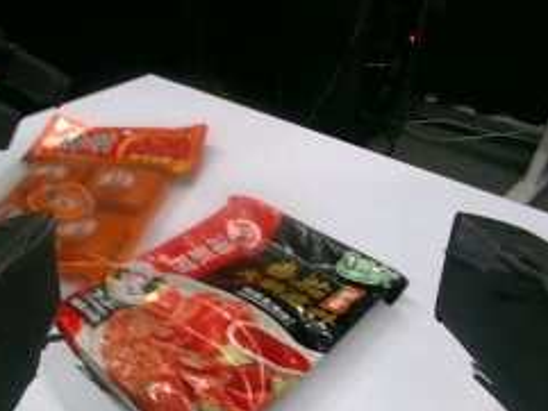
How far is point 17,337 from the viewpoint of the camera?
73 mm

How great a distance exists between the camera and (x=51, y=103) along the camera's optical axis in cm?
32.6

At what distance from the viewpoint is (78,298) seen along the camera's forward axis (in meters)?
0.297

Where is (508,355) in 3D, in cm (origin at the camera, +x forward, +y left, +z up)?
(8.5, -3.7, -2.4)

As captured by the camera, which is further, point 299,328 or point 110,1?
point 110,1

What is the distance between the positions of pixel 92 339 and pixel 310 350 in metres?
0.127

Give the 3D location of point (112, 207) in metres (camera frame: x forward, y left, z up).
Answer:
(0.408, 0.138, -0.002)

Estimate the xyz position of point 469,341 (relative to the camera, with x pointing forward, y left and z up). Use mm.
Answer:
(95, -35, -25)

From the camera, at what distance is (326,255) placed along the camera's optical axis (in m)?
0.372

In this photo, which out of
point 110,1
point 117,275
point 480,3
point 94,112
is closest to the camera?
point 117,275

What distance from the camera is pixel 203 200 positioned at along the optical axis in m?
0.459

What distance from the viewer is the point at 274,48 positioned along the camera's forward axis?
1.546 meters

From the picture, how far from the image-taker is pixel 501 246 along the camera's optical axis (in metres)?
0.088

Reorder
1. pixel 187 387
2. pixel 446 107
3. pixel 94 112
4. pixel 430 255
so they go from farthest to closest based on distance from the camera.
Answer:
pixel 446 107 → pixel 94 112 → pixel 430 255 → pixel 187 387

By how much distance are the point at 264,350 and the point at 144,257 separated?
0.372 feet

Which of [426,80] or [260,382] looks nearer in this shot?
[260,382]

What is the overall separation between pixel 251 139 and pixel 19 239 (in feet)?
1.634

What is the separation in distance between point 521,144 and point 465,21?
1.746 ft

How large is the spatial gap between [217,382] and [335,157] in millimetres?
334

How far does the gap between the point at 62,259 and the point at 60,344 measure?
0.069 meters

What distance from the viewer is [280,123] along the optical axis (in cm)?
61.1

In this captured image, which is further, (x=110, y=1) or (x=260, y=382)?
(x=110, y=1)

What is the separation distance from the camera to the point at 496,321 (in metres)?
0.087
